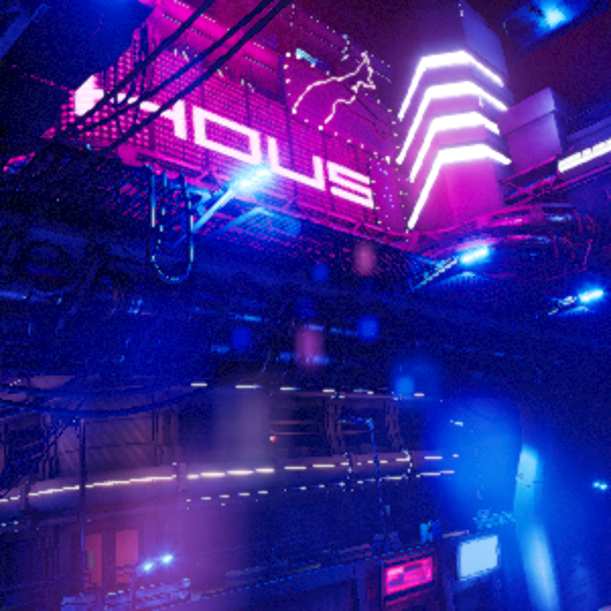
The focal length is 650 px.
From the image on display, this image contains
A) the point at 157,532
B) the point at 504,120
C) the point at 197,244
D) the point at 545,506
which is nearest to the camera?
the point at 197,244

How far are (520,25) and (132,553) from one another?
4895 centimetres

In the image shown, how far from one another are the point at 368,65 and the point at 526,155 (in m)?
12.9

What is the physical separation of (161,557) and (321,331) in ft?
22.9

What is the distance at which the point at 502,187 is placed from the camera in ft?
140

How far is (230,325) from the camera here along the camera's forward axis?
625 inches

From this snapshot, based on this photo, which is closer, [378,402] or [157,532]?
[157,532]

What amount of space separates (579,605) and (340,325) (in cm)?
2274

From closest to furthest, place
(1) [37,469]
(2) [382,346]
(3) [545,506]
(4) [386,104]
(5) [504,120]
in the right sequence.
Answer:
(2) [382,346] < (1) [37,469] < (3) [545,506] < (5) [504,120] < (4) [386,104]

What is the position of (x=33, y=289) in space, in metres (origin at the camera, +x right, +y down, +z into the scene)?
(-3.55, -0.22, 8.77)

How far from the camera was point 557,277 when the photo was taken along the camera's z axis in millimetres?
33151

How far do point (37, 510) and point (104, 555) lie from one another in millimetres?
3063

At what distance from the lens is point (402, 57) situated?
46.9m

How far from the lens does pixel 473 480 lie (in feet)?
126

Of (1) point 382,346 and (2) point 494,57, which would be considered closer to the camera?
(1) point 382,346

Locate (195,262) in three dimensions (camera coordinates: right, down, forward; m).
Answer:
(-2.30, -0.92, 14.01)

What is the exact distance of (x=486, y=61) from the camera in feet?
156

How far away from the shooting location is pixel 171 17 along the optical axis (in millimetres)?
33414

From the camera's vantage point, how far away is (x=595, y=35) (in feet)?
156

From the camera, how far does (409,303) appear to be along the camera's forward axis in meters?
19.2

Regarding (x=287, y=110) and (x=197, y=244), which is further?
(x=287, y=110)

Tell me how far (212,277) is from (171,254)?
1583 mm

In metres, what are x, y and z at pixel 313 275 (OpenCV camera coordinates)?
(0.25, -0.78, 16.39)
